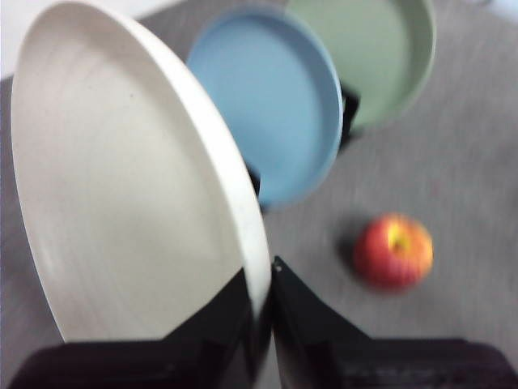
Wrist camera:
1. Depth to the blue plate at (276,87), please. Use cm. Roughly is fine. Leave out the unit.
36
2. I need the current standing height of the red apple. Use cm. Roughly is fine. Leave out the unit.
7
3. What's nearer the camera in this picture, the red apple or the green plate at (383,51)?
red apple
